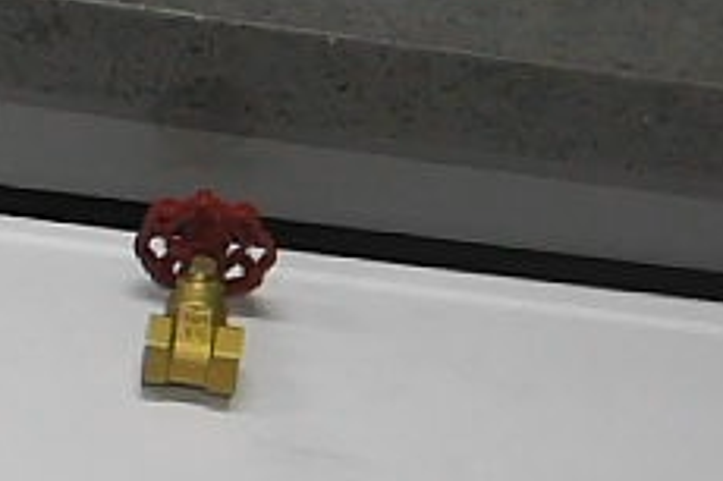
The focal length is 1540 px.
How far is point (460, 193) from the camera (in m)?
0.61
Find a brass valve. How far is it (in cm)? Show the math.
Position in the image: (190, 341)
Opposite edges: (148, 318), (245, 331)
Size in the image = sqrt((245 - 148)**2 + (331 - 318)**2) = 98 px
True size ~ 3.4 cm
Depth = focal length * true size / size in the image = 1540 * 3.4 / 98 = 53.4 cm
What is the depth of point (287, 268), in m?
0.61
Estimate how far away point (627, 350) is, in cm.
59.4
